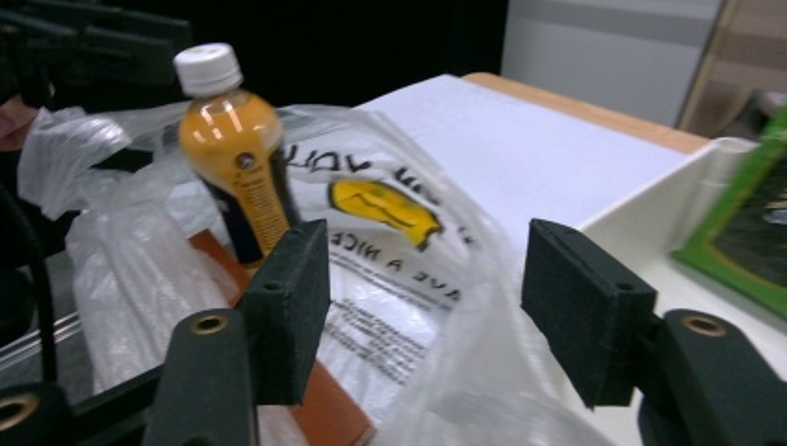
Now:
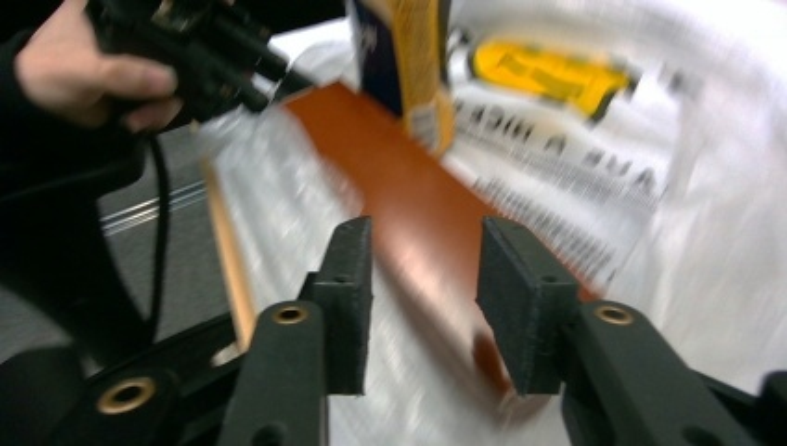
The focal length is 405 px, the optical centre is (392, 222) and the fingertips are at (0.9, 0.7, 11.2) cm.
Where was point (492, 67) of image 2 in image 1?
[347, 201]
